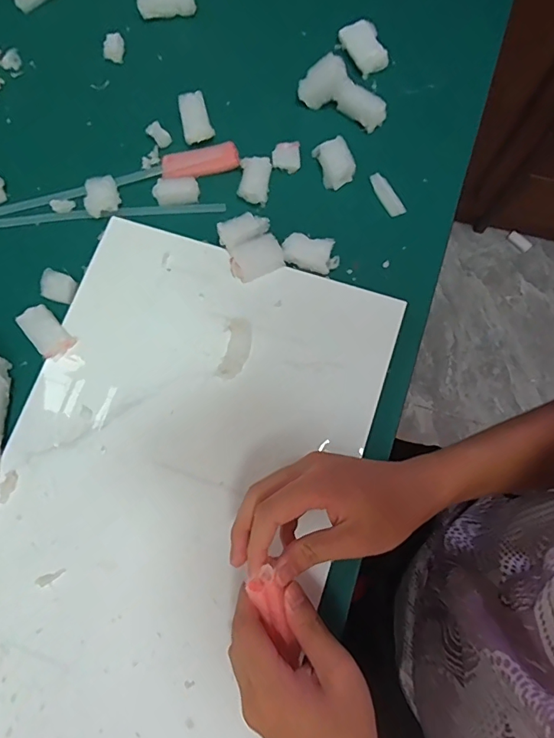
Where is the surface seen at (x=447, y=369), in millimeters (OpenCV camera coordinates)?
(427, 2, 1153)

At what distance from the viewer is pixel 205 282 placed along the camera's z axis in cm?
43.6

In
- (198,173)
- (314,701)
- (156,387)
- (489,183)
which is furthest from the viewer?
(489,183)

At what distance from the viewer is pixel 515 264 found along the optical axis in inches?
47.76

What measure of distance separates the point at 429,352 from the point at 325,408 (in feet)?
2.708

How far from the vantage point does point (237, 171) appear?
0.459m

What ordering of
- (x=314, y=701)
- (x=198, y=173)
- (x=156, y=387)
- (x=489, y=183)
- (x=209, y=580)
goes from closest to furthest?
(x=314, y=701) < (x=209, y=580) < (x=156, y=387) < (x=198, y=173) < (x=489, y=183)

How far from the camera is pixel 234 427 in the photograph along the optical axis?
0.407 m

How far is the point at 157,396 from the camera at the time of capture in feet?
1.359

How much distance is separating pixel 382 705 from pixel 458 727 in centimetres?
19.0

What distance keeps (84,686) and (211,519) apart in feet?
0.515

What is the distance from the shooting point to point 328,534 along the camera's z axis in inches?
11.86

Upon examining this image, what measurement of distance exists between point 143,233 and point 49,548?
0.296 m

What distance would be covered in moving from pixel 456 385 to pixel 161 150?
2.982 ft

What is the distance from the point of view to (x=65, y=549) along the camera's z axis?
386 millimetres

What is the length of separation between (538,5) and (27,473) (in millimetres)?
986

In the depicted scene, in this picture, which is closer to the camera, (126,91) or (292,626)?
(292,626)

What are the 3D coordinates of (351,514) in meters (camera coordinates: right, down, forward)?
(0.048, 0.093, 0.295)

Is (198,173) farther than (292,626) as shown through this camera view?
Yes

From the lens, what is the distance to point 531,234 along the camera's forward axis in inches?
47.13

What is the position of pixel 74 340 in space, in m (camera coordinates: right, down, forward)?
(-0.187, -0.026, 0.424)

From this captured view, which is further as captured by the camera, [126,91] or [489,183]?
[489,183]

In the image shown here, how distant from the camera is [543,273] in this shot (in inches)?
47.46
